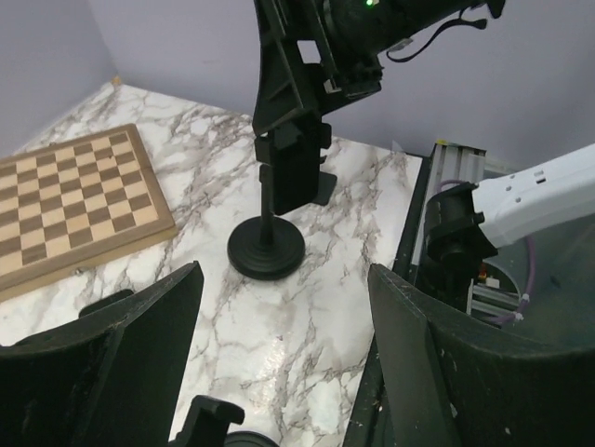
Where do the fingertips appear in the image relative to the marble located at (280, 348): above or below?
Above

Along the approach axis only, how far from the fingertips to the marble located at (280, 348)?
9.3 cm

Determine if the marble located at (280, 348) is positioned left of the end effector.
Yes

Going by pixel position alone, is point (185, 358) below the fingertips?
Yes

